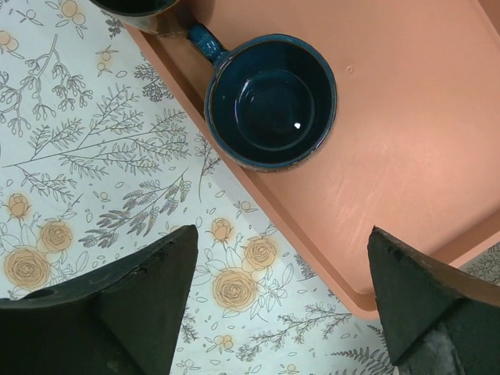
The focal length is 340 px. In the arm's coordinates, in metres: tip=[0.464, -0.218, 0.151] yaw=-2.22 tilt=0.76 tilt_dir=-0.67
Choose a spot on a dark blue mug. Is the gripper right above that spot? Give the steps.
Dark blue mug: at (270, 95)
Spot straight below the gripper: (279, 197)
Offset right in the image ≈ -0.006 m
Offset up in the image ≈ 0.074 m
Image right, in the arm's axes = (cos(yaw), sin(yaw)) = (cos(-2.22), sin(-2.22)) = (-0.605, -0.797)
Image up, in the arm's axes = (-sin(yaw), cos(yaw)) = (0.797, -0.605)
Move = offset right * image right + offset up * image up = -0.006 * (-0.605, -0.797) + 0.074 * (0.797, -0.605) = (0.063, -0.040) m
Goal = tip + move = (0.464, -0.218) + (0.063, -0.040) = (0.527, -0.258) m
Distance to move = sqrt(0.063^2 + (-0.040)^2) = 0.075 m
Lined up (within 0.02 m)? 0.075 >= 0.02, so no
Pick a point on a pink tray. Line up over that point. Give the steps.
Pink tray: at (466, 142)
Spot straight below the gripper: (279, 197)
Offset right in the image ≈ 0.149 m
Offset up in the image ≈ 0.044 m
Image right, in the arm's axes = (cos(yaw), sin(yaw)) = (cos(-2.22), sin(-2.22)) = (-0.605, -0.797)
Image up, in the arm's axes = (-sin(yaw), cos(yaw)) = (0.797, -0.605)
Move = offset right * image right + offset up * image up = 0.149 * (-0.605, -0.797) + 0.044 * (0.797, -0.605) = (-0.055, -0.145) m
Goal = tip + move = (0.464, -0.218) + (-0.055, -0.145) = (0.409, -0.363) m
Distance to move = sqrt((-0.055)^2 + (-0.145)^2) = 0.155 m
Lined up before the move (within 0.02 m)? 0.155 >= 0.02, so no
